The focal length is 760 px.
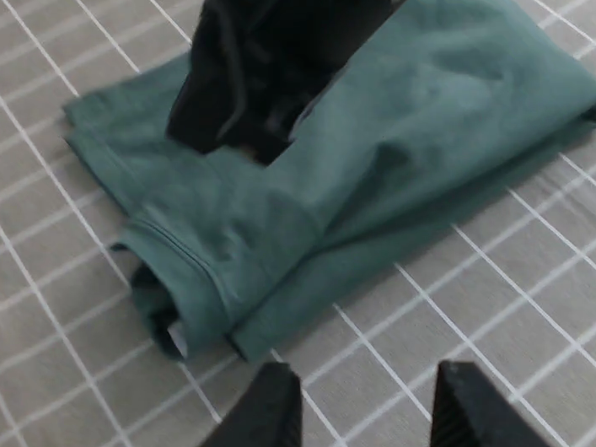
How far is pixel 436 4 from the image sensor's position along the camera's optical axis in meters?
0.52

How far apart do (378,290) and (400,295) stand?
0.54 inches

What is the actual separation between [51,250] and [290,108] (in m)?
0.29

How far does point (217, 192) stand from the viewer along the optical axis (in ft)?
1.58

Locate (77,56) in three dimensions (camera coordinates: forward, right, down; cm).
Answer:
(61.6, -17.3, -13.1)

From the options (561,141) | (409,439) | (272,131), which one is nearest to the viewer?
(272,131)

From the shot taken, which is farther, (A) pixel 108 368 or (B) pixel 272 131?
(A) pixel 108 368

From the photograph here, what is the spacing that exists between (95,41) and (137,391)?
0.30m

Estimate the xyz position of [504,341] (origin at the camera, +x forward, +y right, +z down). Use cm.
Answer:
(44.7, 12.3, 7.0)

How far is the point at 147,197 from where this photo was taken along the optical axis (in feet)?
1.70

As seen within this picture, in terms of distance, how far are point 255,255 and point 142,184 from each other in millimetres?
124

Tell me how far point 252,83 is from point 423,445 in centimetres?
23.8

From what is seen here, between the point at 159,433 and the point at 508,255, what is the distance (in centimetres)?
23.7

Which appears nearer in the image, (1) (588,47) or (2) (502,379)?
(2) (502,379)

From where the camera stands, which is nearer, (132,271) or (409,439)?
(409,439)

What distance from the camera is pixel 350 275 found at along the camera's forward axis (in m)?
0.46

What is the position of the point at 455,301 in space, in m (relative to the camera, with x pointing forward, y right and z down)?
(0.467, 0.098, 0.049)

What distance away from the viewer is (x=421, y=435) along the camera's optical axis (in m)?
0.42

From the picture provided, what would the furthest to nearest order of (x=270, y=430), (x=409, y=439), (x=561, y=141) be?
1. (x=561, y=141)
2. (x=409, y=439)
3. (x=270, y=430)

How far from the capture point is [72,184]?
1.824ft

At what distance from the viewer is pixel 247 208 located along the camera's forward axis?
0.46m

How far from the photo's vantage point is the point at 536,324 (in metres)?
0.45

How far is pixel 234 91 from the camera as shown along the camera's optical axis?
0.936 feet
